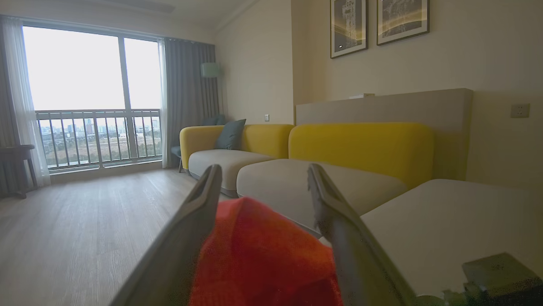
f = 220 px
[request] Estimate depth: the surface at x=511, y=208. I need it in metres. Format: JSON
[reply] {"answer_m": 0.78}
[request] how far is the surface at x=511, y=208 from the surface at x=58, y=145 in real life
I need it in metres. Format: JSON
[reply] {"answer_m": 4.11}
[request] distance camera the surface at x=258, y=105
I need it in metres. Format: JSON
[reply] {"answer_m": 2.90}
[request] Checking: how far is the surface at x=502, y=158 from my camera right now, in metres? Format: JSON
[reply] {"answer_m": 1.39}
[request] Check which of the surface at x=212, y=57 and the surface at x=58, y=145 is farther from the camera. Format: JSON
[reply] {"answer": "surface at x=212, y=57"}
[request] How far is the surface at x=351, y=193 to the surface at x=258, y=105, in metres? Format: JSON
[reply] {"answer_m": 2.08}
